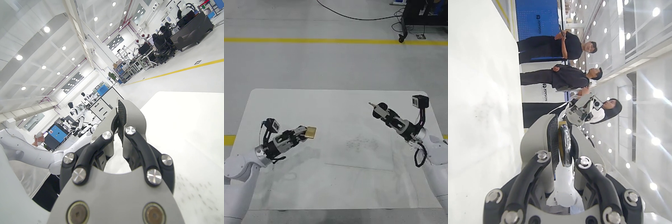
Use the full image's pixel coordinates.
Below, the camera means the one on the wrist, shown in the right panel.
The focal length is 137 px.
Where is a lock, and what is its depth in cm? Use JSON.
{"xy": [564, 145], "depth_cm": 11.8}
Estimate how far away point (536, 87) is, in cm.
301.2
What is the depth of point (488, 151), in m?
0.340
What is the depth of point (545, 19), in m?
2.805
